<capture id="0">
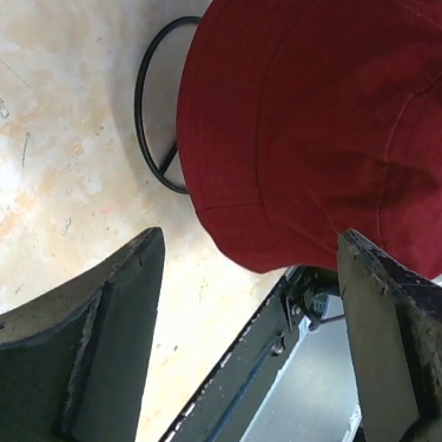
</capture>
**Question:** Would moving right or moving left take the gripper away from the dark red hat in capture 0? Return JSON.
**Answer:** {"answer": "left"}

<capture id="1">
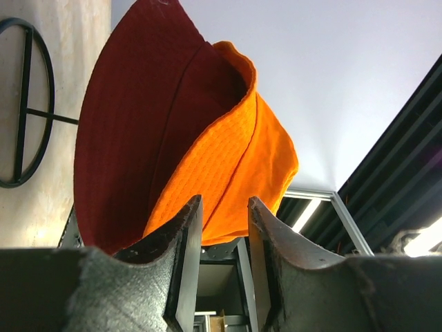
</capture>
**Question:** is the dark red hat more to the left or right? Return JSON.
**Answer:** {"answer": "left"}

